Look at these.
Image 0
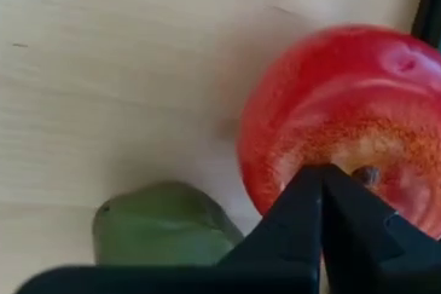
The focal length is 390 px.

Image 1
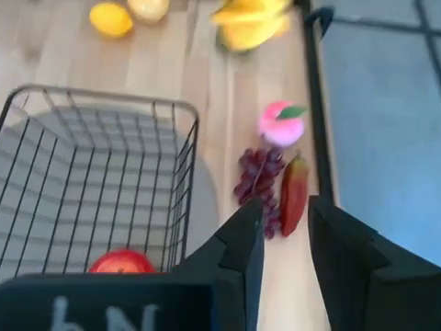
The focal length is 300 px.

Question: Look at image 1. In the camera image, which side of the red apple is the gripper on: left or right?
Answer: right

